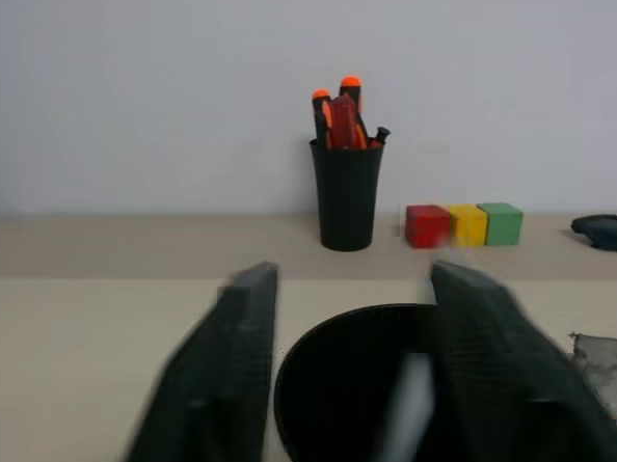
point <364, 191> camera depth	439 mm
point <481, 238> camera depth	463 mm
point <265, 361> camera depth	80 mm
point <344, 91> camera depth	438 mm
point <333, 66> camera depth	509 mm
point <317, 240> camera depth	492 mm
